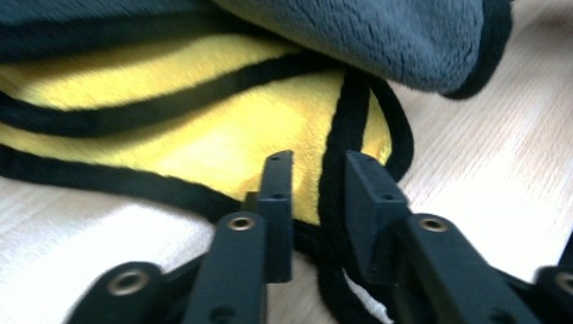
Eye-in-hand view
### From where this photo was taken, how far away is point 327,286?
3.5 inches

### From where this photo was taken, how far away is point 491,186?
5.2 inches

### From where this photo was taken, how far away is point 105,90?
4.1 inches

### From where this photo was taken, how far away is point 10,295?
4.0 inches

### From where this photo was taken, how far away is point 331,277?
3.5 inches

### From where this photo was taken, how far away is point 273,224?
2.9 inches

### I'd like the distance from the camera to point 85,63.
4.7 inches

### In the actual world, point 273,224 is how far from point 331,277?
1.1 inches

